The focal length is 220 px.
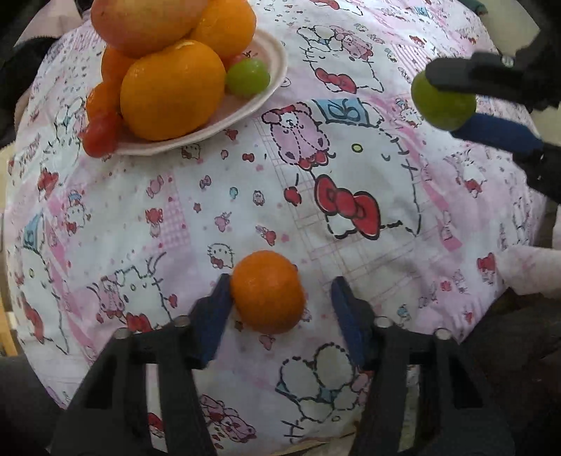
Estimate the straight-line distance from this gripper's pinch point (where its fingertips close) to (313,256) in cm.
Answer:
2.7

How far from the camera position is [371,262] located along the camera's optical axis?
0.456 ft

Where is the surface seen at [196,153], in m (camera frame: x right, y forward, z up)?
(-0.064, 0.147, 0.054)

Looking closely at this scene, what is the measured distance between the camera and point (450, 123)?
0.07 metres

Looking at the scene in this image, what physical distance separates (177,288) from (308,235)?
0.09 m

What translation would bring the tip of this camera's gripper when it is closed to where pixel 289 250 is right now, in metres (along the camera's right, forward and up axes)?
(0.005, 0.009, 0.018)

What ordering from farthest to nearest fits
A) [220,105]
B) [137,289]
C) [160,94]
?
[220,105], [137,289], [160,94]

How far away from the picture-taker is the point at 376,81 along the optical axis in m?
0.18

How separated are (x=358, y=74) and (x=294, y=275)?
0.22 m

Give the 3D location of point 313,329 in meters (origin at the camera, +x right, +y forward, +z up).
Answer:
(0.021, 0.126, -0.066)

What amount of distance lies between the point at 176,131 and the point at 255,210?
7.8cm

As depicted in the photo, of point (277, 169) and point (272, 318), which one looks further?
point (277, 169)

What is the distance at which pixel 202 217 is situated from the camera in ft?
0.45

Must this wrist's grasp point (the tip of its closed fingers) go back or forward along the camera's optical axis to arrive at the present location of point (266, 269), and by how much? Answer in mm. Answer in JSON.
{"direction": "back", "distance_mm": 28}

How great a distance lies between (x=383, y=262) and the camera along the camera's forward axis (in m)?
0.14

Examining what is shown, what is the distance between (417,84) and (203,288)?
162 millimetres

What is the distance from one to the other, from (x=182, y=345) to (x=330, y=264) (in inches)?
4.06

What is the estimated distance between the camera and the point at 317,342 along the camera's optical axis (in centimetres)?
12.2

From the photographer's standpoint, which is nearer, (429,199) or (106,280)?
(106,280)

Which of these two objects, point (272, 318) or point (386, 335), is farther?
point (272, 318)

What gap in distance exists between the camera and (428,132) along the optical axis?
171mm

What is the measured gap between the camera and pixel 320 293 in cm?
13.3

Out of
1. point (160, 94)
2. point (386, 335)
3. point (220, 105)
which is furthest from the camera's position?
point (220, 105)

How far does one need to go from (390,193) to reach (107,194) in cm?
22.1

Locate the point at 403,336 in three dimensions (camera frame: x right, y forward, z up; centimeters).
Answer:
(4.4, 6.2, -4.1)

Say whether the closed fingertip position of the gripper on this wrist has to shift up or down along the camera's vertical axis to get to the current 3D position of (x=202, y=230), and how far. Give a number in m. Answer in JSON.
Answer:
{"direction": "up", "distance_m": 0.031}

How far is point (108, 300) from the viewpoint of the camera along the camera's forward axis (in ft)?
0.37
